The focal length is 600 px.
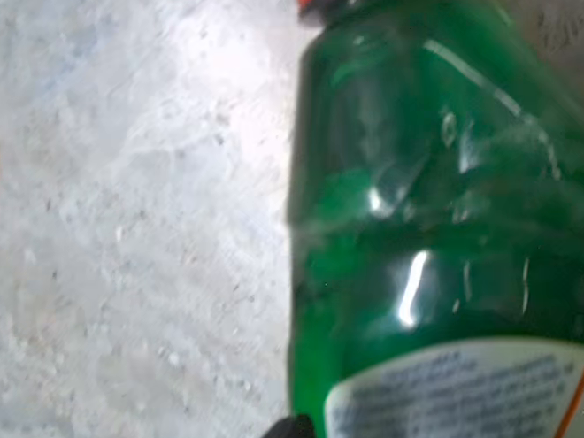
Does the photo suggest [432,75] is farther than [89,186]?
No

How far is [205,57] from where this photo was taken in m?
0.157

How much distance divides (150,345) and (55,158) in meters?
0.050

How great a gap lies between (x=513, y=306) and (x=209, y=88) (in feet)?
0.321

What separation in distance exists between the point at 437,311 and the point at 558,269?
0.063 ft

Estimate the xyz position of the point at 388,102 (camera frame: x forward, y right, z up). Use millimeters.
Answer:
(94, 15, 17)

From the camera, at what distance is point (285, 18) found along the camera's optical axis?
14.6 centimetres

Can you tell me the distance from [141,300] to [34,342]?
0.032m

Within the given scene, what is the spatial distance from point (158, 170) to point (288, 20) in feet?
0.160

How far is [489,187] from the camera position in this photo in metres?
0.088

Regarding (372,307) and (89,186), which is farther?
(89,186)

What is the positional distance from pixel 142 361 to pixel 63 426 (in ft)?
0.095

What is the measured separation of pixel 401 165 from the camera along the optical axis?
0.093m

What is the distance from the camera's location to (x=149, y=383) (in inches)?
7.27

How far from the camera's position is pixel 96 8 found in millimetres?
165

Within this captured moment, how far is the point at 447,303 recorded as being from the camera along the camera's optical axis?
90 mm

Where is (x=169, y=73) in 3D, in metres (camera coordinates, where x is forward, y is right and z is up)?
(0.161, -0.028, 0.034)

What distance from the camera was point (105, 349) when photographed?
0.614 feet

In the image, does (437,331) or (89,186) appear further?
(89,186)

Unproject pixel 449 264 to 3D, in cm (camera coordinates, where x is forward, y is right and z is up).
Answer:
(8.9, 2.3, -0.7)

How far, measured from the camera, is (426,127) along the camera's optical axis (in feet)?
0.300
